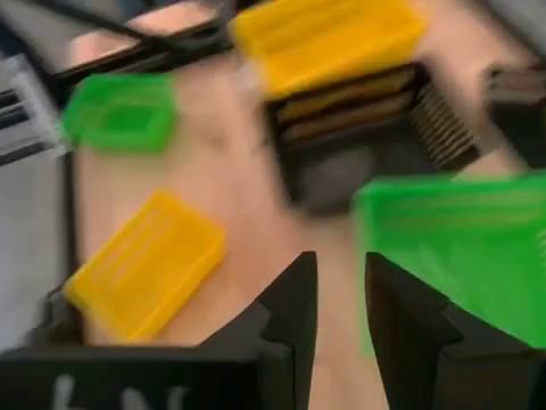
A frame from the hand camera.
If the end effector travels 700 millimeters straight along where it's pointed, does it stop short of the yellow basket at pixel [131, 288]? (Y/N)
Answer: N.
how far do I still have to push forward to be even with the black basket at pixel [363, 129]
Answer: About 26.1 centimeters.
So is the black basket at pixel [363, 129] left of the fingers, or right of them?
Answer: Right.
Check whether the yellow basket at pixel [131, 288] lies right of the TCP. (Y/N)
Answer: N.
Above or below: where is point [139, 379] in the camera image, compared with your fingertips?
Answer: Below.
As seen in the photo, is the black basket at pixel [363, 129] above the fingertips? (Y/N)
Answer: Y.
